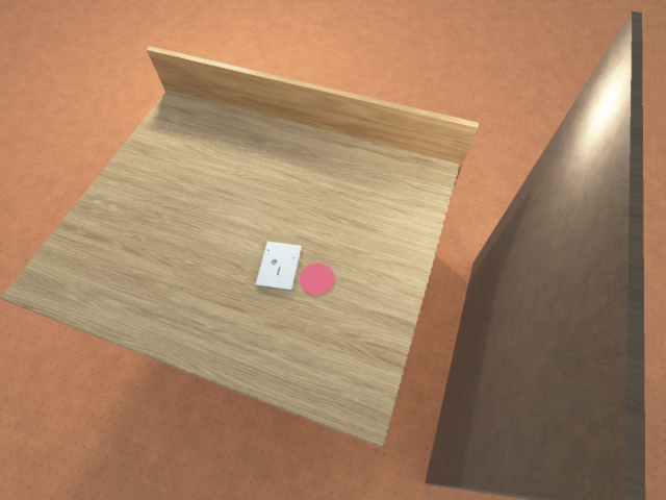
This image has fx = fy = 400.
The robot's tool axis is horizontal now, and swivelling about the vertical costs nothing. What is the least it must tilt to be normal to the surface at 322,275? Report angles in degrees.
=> 90
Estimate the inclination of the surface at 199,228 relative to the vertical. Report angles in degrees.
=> 90
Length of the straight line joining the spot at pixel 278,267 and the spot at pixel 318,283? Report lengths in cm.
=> 12.6
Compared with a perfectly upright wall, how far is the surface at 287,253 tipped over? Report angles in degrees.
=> 89
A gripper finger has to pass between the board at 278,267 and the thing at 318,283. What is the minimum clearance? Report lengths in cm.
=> 1.4
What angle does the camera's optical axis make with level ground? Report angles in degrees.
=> 61
